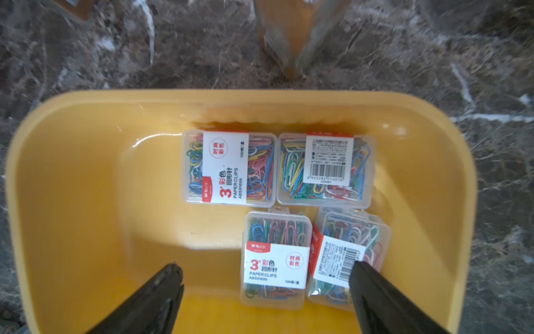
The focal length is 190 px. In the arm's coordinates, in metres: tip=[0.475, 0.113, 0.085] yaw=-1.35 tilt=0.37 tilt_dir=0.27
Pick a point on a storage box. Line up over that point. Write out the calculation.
Storage box: at (86, 173)
Where the gripper would land: (268, 233)
Offset right in the picture ≈ -0.128 m
Offset up in the picture ≈ 0.041 m
Picture right, in the arm's axes = (cos(yaw), sin(yaw)) = (cos(-1.35), sin(-1.35)) = (0.219, -0.976)
Picture up, in the arm's axes = (-sin(yaw), cos(yaw)) = (0.976, 0.219)
Move = offset right · picture right + offset up · picture up = -0.128 · (0.219, -0.976) + 0.041 · (0.976, 0.219) = (0.012, 0.134) m
Goal = tip + move = (0.475, 0.113) + (0.012, 0.134) = (0.487, 0.247) m
Length of the move = √(0.012² + 0.134²) = 0.135 m
Already lined up (within 0.02 m)? 0.135 ≥ 0.02, so no
